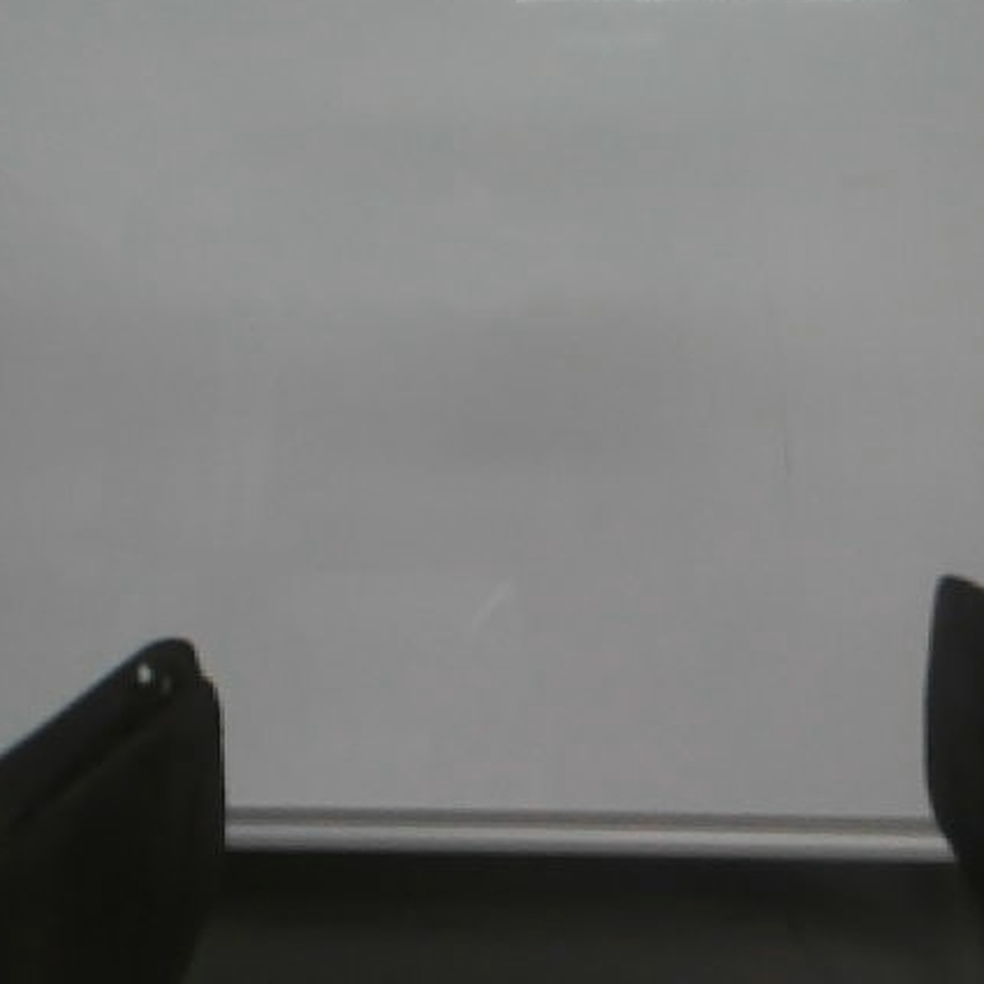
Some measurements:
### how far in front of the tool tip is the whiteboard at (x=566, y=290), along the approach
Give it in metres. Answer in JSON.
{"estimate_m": 0.271}

